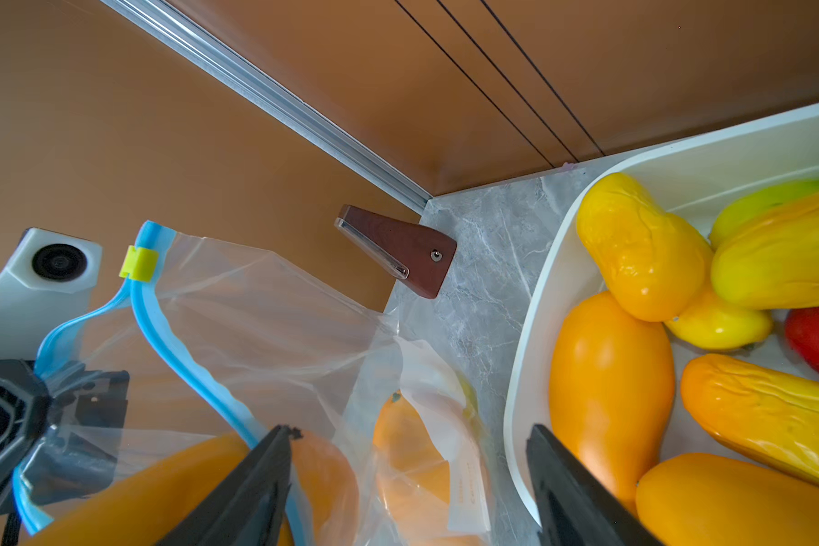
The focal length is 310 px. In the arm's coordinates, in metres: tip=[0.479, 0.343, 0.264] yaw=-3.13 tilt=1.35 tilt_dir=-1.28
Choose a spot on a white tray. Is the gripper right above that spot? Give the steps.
White tray: at (702, 171)
Going straight down, the gripper lands at: (651, 506)
Gap right in the picture ≈ 0.123 m
Gap up in the picture ≈ 0.179 m
Picture right, in the arm's axes = (cos(yaw), sin(yaw)) = (cos(-3.13), sin(-3.13)) = (-1.000, -0.012)
Picture up, in the arm's axes = (-sin(yaw), cos(yaw)) = (0.012, -1.000)
Move = gap right × picture right + gap up × picture up = 0.123 × (-1.000, -0.012) + 0.179 × (0.012, -1.000) = (-0.121, -0.180) m
Goal = tip + move = (0.479, 0.343) + (-0.121, -0.180) = (0.358, 0.163) m
Distance to move = √((-0.121)² + (-0.180)²) = 0.217 m
Lined up (within 0.02 m)? 0.217 ≥ 0.02, so no
